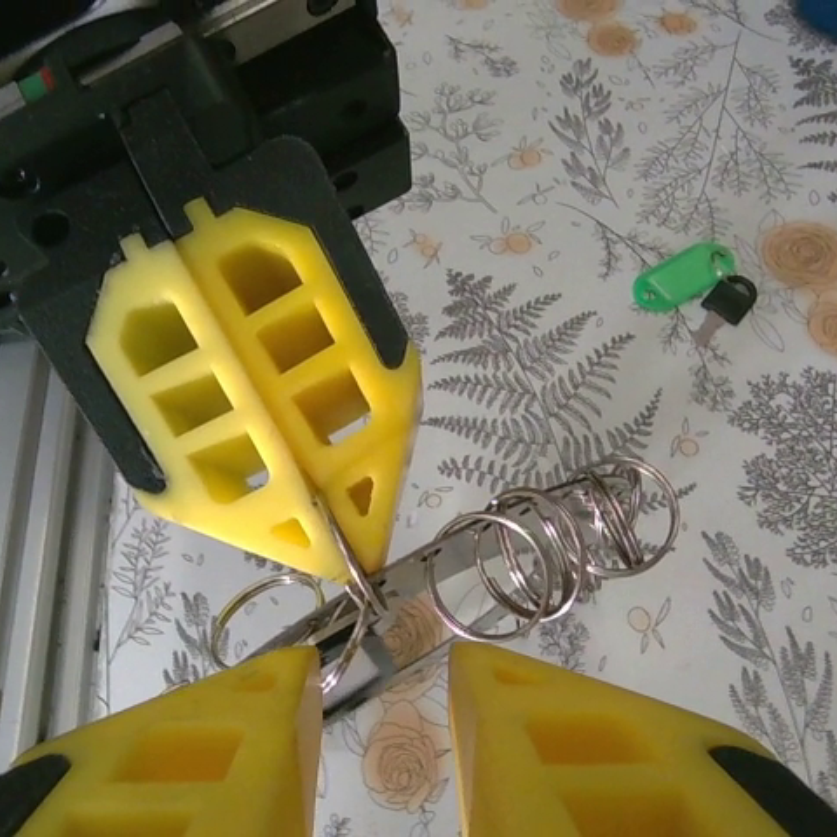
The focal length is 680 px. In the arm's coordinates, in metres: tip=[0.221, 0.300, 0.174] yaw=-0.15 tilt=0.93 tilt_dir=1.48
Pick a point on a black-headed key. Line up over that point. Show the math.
Black-headed key: at (733, 295)
Going straight down, the gripper lands at: (422, 740)
Gap right in the image: about 0.145 m
Gap up in the image: about 0.173 m
Image right, in the arm's axes = (cos(yaw), sin(yaw)) = (cos(-0.15), sin(-0.15)) = (0.989, -0.149)
Image up, in the arm's axes = (-sin(yaw), cos(yaw)) = (0.149, 0.989)
Move = gap right * image right + gap up * image up = 0.145 * (0.989, -0.149) + 0.173 * (0.149, 0.989) = (0.169, 0.149) m
Goal = tip + move = (0.221, 0.300) + (0.169, 0.149) = (0.390, 0.449) m
Length of the move = sqrt(0.169^2 + 0.149^2) = 0.225 m
Lined up to begin with (within 0.02 m)? 0.225 >= 0.02, so no
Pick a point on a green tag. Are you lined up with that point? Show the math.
Green tag: at (687, 274)
Going straight down, the gripper lands at: (422, 740)
Gap right in the image: about 0.128 m
Gap up in the image: about 0.185 m
Image right, in the arm's axes = (cos(yaw), sin(yaw)) = (cos(-0.15), sin(-0.15)) = (0.989, -0.149)
Image up, in the arm's axes = (-sin(yaw), cos(yaw)) = (0.149, 0.989)
Move = gap right * image right + gap up * image up = 0.128 * (0.989, -0.149) + 0.185 * (0.149, 0.989) = (0.154, 0.164) m
Goal = tip + move = (0.221, 0.300) + (0.154, 0.164) = (0.375, 0.464) m
Length of the move = sqrt(0.154^2 + 0.164^2) = 0.225 m
Lined up (within 0.02 m)? 0.225 >= 0.02, so no
